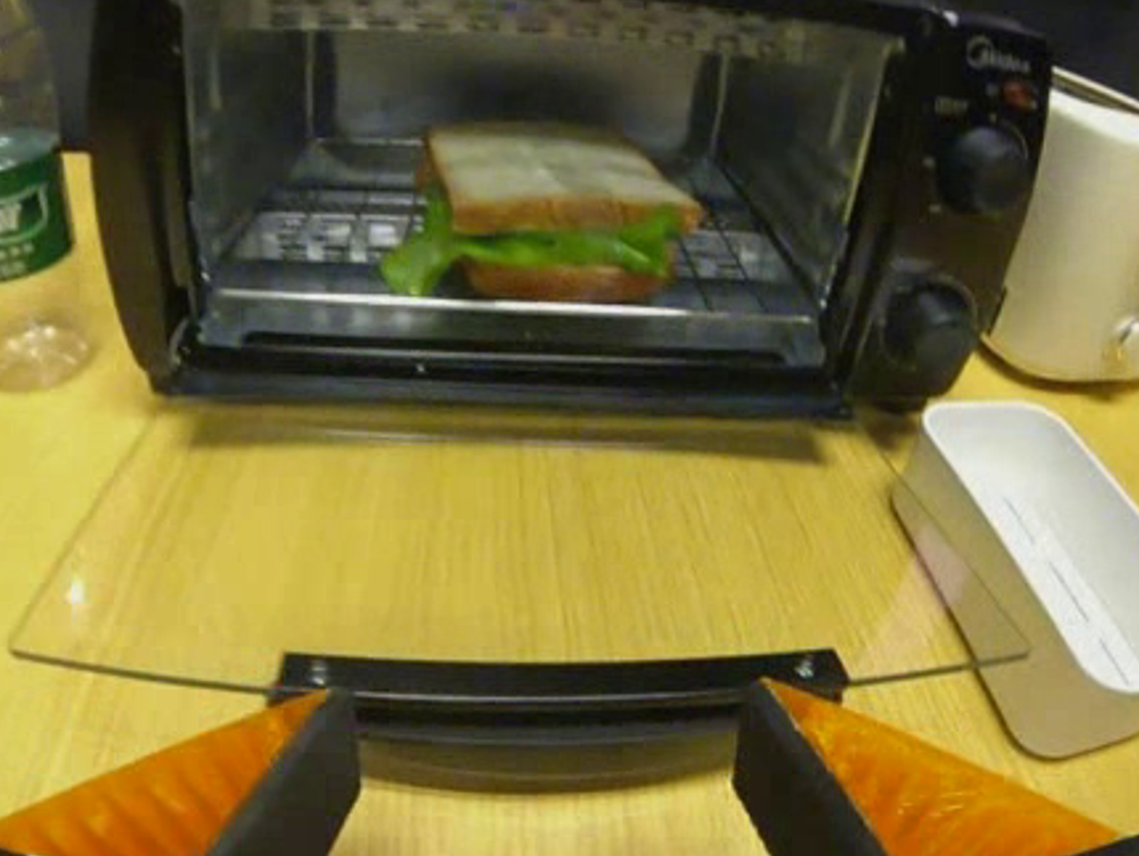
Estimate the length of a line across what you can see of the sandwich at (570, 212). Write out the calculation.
Actual span ≈ 10.7 cm
Edges: (424, 207), (702, 217)
Span in pixels = √((702 - 424)² + (217 - 207)²) = 278 px
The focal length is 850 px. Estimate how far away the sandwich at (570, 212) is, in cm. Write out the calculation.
Distance from the camera = focal length × actual span / span in pixels = 850 × 10.7 / 278 = 32.7 cm
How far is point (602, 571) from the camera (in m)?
0.265
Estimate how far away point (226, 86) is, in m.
0.295
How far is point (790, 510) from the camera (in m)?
0.296
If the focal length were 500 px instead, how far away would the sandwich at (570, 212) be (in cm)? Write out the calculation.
Distance from the camera = focal length × actual span / span in pixels = 500 × 10.7 / 278 = 19.2 cm
